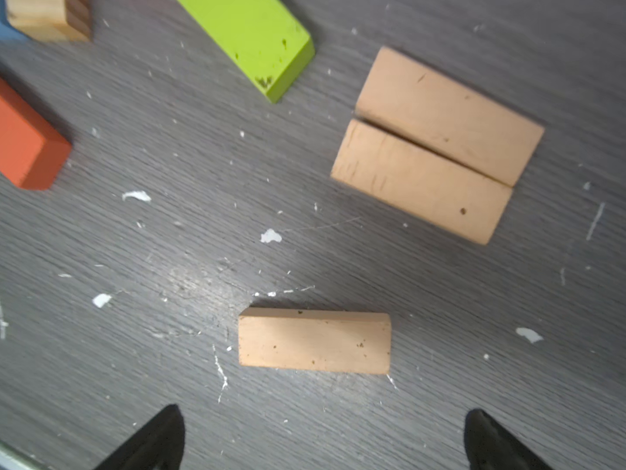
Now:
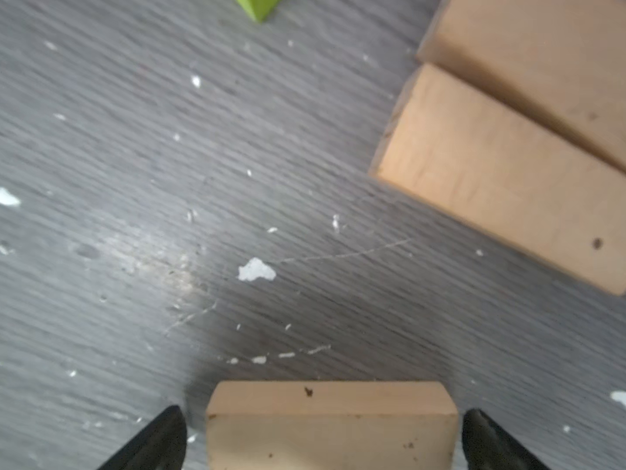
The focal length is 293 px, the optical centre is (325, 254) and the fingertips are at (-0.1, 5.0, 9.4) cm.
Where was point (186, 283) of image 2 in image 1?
[231, 244]
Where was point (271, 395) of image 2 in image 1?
[277, 313]
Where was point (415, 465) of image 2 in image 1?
[365, 360]
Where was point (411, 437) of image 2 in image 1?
[361, 339]
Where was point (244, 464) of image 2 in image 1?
[259, 352]
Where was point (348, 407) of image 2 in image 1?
[321, 317]
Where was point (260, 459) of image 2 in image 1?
[268, 349]
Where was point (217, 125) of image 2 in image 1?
[252, 155]
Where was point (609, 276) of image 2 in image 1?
[475, 231]
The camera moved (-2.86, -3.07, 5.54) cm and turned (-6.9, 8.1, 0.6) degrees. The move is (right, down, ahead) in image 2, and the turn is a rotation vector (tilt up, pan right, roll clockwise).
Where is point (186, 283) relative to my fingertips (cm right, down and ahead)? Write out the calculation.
Same point in image 1: (231, 244)
Lens distortion: small
With the camera's turn undone = (231, 244) rotated by (6.9, -8.1, -0.6) degrees = (181, 208)
Disparity in y = 208 − 283 = -75 px
Pixels from centre = 208 − 254 = -46 px
Depth = (focal length × move down − pixels from centre × move ahead) / disparity = (293 × (-3.07) − (-46) × 5.54) / (-75) = (-899.51 − (-254.84)) / (-75) = -644.67 / (-75) = 8.6 cm
Right of the camera = (x − centre x) × depth / focal length = (186 − 325) × 8.6 / 293 = -4.1 cm
Down from the camera = (y − centre y) × depth / focal length = (283 − 254) × 8.6 / 293 = 0.9 cm
From the fingertips = (right, down, depth) − fingertips = (-4.1, 0.9, 8.6) − (-0.1, 5.0, 9.4) = (-4.0, -4.1, -0.8) cm
Between the fingers? no
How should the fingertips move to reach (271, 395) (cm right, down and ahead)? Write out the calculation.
Same point in image 1: (277, 313)
Lens distortion: small
With the camera's turn undone = (277, 313) rotated by (6.9, -8.1, -0.6) degrees = (235, 279)
Disparity in y = 279 − 395 = -116 px
Pixels from centre = 279 − 254 = 25 px
Depth = (focal length × move down − pixels from centre × move ahead) / disparity = (293 × (-3.07) − 25 × 5.54) / (-116) = (-899.51 − 138.5) / (-116) = -1038.01 / (-116) = 8.9 cm
Right of the camera ≈ -1.6 cm
Down from the camera ≈ 4.0 cm
From the fingertips = (right, down, depth) − fingertips = (-1.6, 4.0, 8.9) − (-0.1, 5.0, 9.4) = (-1.5, -1.0, -0.5) cm
Between the fingers? maybe
